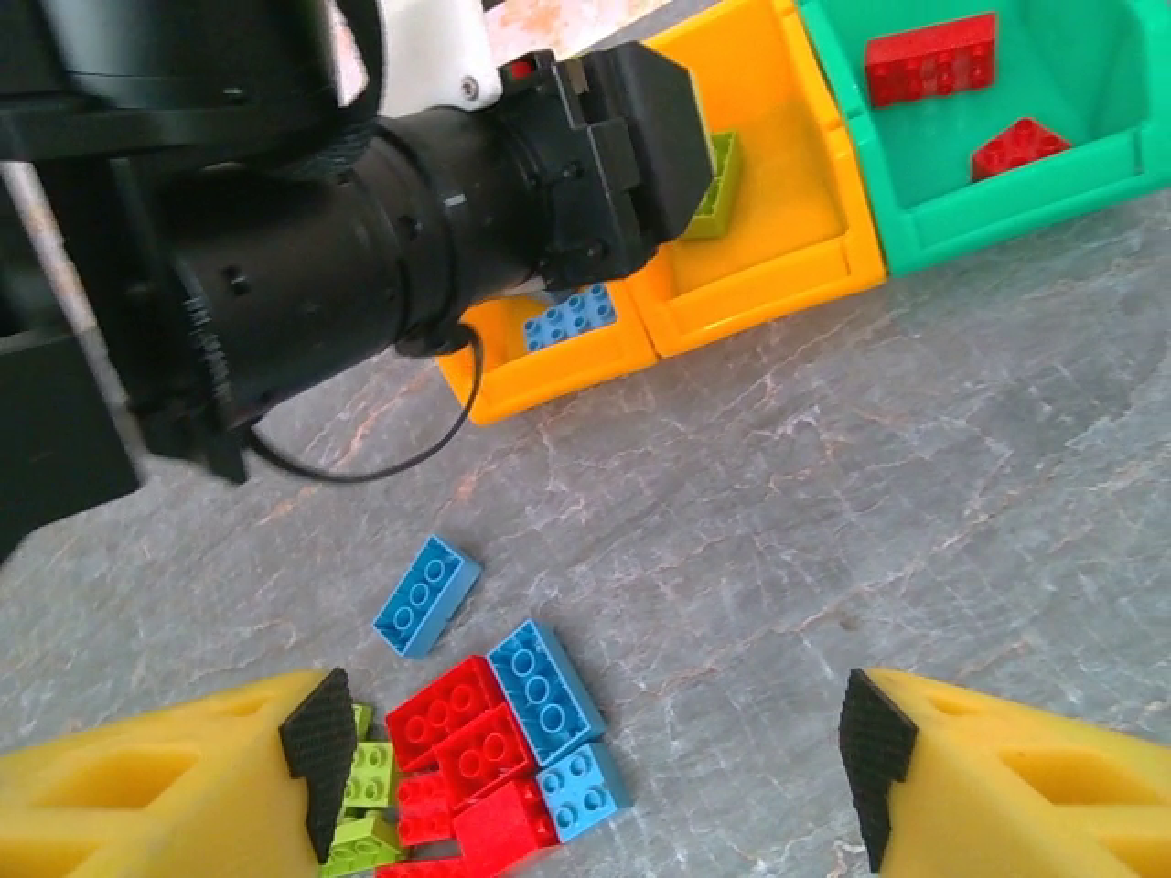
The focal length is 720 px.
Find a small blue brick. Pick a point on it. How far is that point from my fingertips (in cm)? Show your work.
Where the fingertips would meet: pixel (596, 701), depth: about 9.3 cm
Small blue brick: pixel (582, 787), depth: about 32.8 cm
Forward = object depth - fingertip depth = 32.8 - 9.3 = 23.5 cm
Right of the fingertips: about -0.5 cm
Down from the fingertips: about 12.8 cm
Total distance = sqrt(forward^2 + right^2 + down^2) = sqrt(23.5^2 + (-0.5)^2 + 12.8^2) = 26.8 cm
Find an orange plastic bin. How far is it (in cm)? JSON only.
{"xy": [818, 202], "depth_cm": 40.6}
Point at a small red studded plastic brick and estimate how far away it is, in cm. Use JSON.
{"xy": [465, 690], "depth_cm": 37.6}
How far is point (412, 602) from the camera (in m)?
0.408
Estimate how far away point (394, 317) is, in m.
0.177
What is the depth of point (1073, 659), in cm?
27.8
